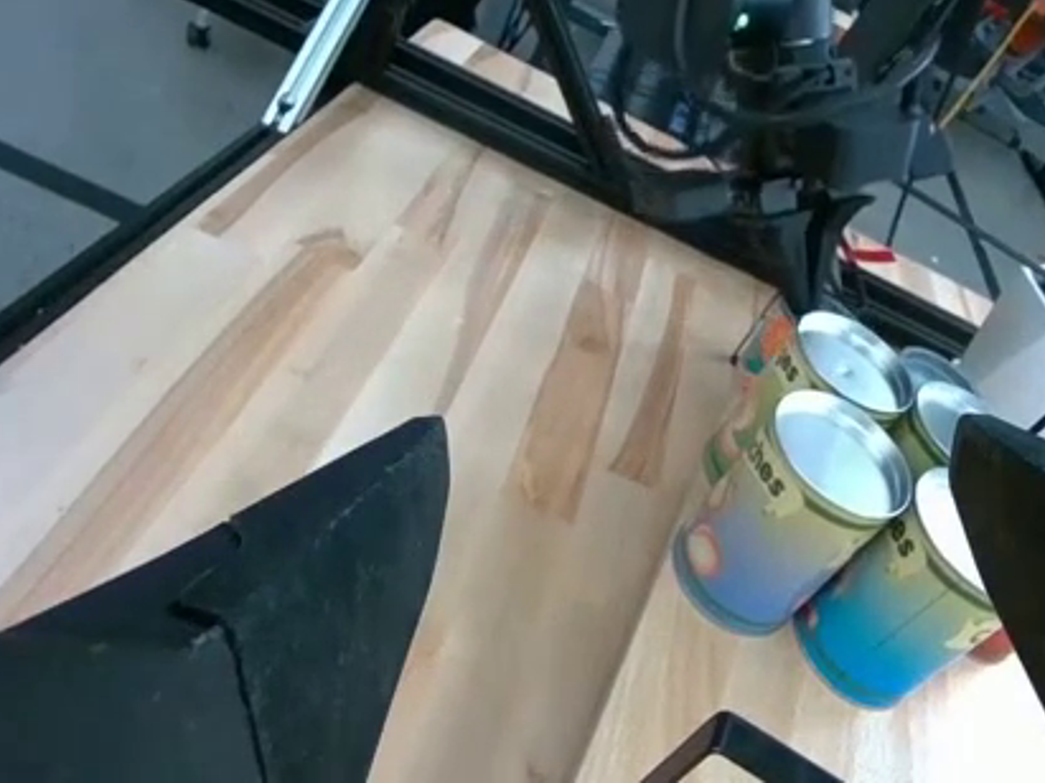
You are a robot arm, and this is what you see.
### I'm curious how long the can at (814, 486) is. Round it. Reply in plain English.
Based on the photo, the length of the can at (814, 486) is estimated at 12 cm.

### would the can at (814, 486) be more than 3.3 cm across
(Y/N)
Y

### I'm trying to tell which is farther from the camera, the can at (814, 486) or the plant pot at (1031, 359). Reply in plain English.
Between the can at (814, 486) and the plant pot at (1031, 359), the one lying at greater depth is the plant pot.

